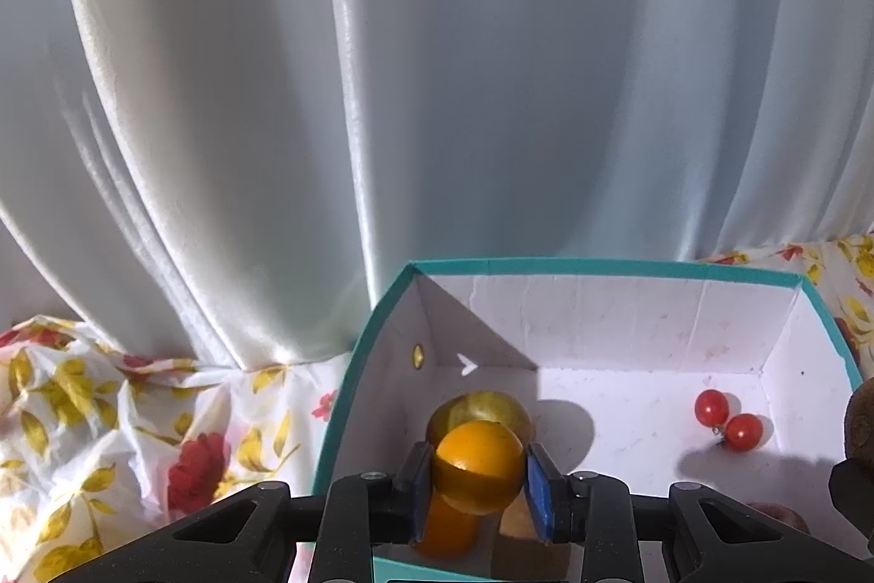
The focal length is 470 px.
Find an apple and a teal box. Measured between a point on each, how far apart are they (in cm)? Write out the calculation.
Apple: pixel (481, 408), depth ≈ 28.7 cm
Teal box: pixel (825, 317), depth ≈ 24.2 cm
Gap in the image plane ≈ 23.1 cm
Depth gap = 28.7 − 24.2 = 4.5 cm
Distance = √(gap in the image plane² + depth gap²) = √(23.1² + 4.5²) = 23.5 cm
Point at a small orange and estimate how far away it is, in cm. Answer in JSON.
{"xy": [479, 472], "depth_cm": 12.7}
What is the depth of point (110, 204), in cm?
27.3
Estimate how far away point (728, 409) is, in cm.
30.6
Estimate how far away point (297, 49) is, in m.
0.230
